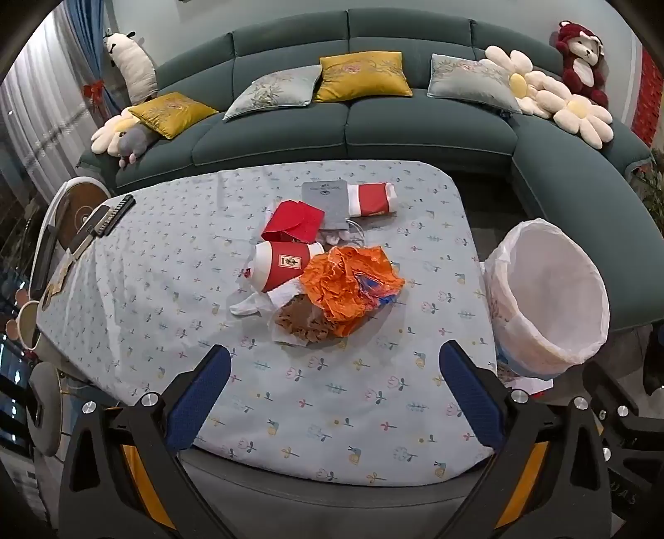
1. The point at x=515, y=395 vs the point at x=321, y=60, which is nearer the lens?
The point at x=515, y=395.
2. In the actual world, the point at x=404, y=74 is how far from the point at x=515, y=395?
About 1.442 meters.
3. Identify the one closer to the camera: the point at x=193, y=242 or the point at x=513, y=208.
The point at x=193, y=242.
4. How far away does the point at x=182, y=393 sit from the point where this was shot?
About 0.070 meters.
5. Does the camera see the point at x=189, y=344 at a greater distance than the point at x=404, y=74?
No.
